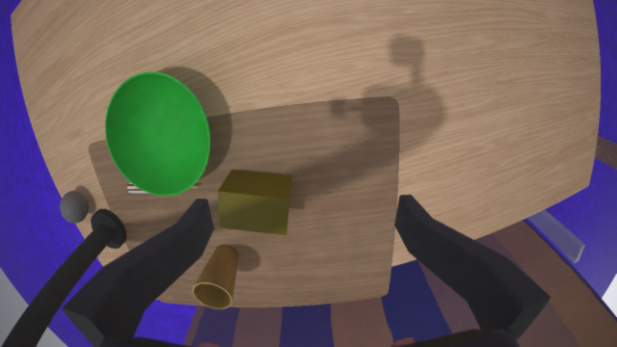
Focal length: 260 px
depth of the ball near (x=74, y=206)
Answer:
Roughly 35.6 centimetres from the viewpoint.
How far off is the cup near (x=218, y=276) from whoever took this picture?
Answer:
It's roughly 36.0 centimetres from the lens.
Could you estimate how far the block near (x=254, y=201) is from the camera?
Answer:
Somewhere near 32.4 centimetres.
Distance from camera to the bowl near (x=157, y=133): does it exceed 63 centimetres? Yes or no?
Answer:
No.
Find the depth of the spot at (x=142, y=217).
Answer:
The camera is 42.0 centimetres from the spot at (x=142, y=217).
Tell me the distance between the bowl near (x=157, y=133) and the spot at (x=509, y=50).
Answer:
Just about 58.3 centimetres.
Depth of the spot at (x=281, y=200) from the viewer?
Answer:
32.4 centimetres or so.
